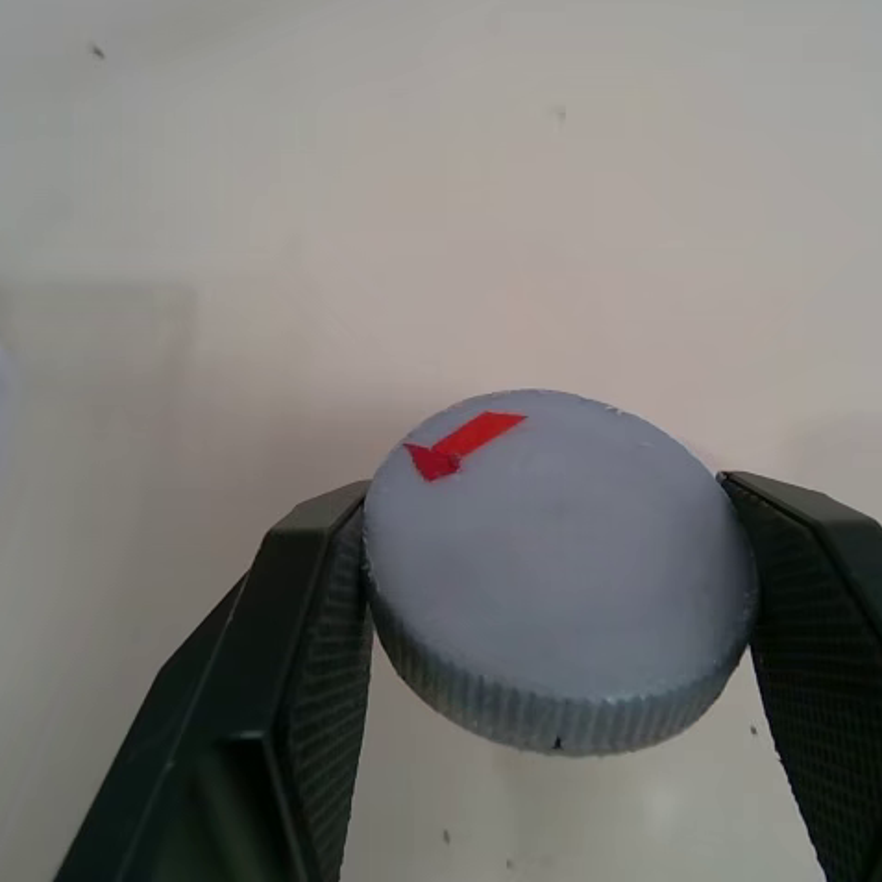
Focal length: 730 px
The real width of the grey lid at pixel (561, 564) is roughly 0.05 metres.
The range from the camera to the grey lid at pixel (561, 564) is 0.08 metres.
